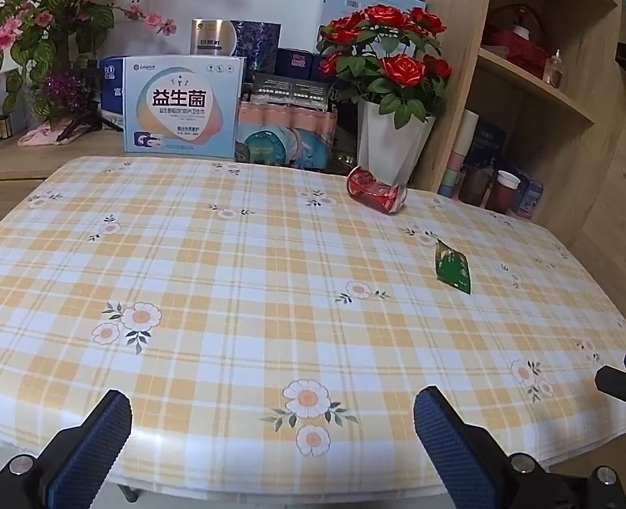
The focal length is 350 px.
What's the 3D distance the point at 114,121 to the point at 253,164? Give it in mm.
Approximately 525 mm.

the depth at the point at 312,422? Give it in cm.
Approximately 25.3 cm.

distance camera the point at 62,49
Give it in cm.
Approximately 67.6 cm.

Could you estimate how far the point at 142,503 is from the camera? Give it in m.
Approximately 0.504 m.

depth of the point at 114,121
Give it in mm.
Approximately 849 mm.

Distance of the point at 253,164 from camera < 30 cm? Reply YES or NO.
NO.

